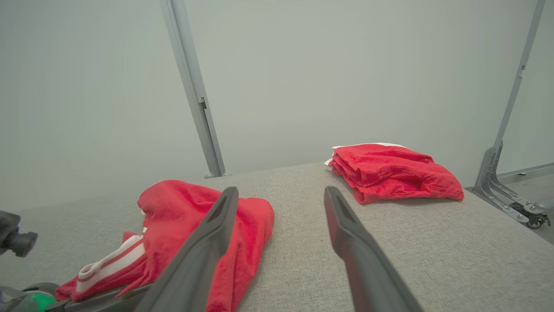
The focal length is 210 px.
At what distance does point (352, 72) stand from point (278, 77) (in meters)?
0.22

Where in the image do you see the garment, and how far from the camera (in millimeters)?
(181, 208), 253 millimeters

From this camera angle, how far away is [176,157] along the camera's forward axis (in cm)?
73.6

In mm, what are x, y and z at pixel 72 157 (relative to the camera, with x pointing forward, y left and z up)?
(698, 689, 53)

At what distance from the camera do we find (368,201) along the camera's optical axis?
0.992ft

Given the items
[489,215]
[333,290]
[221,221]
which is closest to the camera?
[221,221]

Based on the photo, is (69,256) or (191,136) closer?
(69,256)

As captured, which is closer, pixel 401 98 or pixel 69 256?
pixel 69 256

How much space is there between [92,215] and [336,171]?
43.8 centimetres

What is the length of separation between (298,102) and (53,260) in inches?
25.19

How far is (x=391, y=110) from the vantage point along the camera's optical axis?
69.5cm

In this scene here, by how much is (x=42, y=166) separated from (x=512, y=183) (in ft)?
5.84

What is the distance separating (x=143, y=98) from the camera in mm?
646

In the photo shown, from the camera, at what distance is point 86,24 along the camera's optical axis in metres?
0.55

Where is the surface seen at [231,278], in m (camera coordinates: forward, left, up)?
(0.182, 0.039, -0.089)

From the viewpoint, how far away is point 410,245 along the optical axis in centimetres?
23.6

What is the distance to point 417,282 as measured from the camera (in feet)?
0.65

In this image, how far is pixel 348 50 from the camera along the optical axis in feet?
2.02
